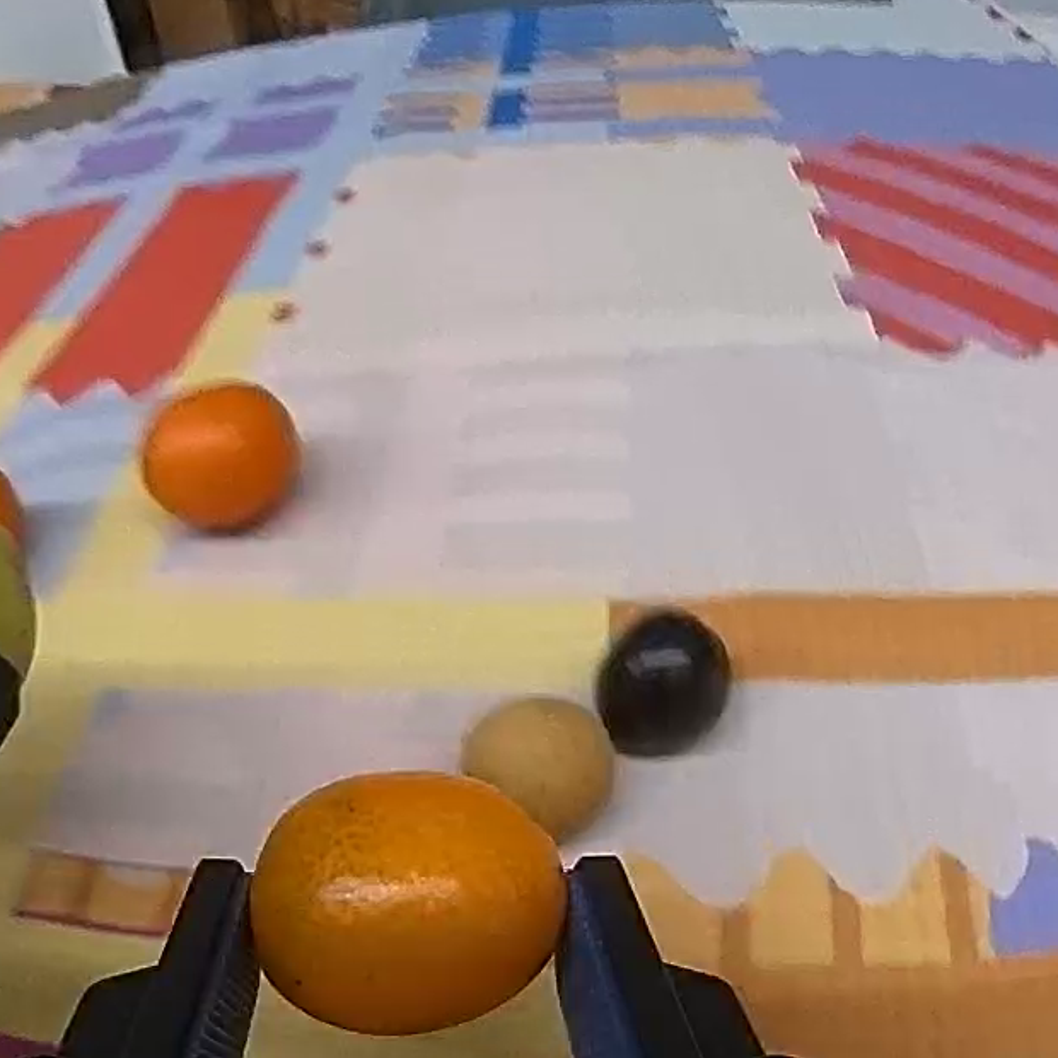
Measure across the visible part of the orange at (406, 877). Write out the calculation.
True span ≈ 2.9 cm
Endpoints: (406, 773), (406, 1033)
Span in the image = 1033 - 773 = 260 px
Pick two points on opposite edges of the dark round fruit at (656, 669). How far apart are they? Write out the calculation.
True span ≈ 2.4 cm
Endpoints: (634, 625), (692, 743)
Span in the image = √((692 - 634)² + (743 - 625)²) = 131 px
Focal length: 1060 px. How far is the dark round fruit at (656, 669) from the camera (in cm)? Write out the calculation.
Distance from the camera = focal length × true span / span in the image = 1060 × 2.4 / 131 = 19.4 cm
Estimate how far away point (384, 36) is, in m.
0.601
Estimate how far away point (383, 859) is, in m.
0.109
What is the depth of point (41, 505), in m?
0.292
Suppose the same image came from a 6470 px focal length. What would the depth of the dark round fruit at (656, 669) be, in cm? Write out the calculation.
Distance from the camera = focal length × true span / span in the image = 6470 × 2.4 / 131 = 118.5 cm
